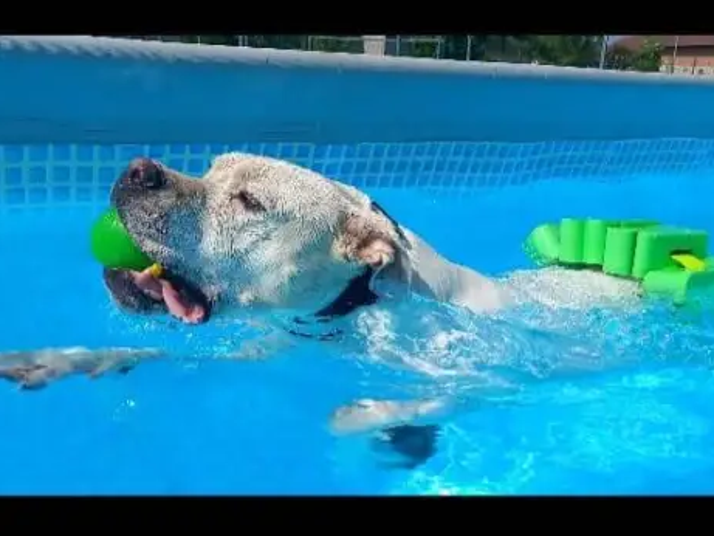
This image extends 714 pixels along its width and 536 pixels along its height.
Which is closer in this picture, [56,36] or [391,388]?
[391,388]

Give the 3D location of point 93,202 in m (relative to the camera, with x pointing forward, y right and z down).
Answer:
(7.20, -1.92, -0.48)

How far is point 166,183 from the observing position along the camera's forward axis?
3.86m

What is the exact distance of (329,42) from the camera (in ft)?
42.7

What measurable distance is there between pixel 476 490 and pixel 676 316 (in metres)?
2.25

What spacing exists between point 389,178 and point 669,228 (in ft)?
11.3

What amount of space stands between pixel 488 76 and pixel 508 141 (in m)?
0.80

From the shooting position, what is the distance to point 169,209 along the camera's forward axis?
3822mm

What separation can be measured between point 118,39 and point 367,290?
4193 millimetres

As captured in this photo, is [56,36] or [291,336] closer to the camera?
[291,336]

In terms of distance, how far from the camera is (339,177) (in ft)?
28.4

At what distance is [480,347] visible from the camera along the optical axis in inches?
182

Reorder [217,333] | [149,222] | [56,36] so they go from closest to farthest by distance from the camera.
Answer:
[149,222]
[217,333]
[56,36]

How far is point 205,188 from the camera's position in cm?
394

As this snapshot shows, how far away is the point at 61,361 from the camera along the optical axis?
393 centimetres

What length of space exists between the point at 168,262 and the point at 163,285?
120 mm

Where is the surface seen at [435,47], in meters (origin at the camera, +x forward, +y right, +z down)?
(14.68, 1.18, -3.30)

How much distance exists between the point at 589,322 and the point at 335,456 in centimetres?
187

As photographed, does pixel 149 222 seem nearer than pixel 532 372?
Yes

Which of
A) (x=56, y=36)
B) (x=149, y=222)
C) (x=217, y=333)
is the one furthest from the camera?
(x=56, y=36)

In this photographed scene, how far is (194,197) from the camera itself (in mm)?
3878

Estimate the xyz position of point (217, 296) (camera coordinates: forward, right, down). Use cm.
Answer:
(394, -56, 11)

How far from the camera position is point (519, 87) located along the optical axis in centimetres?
997
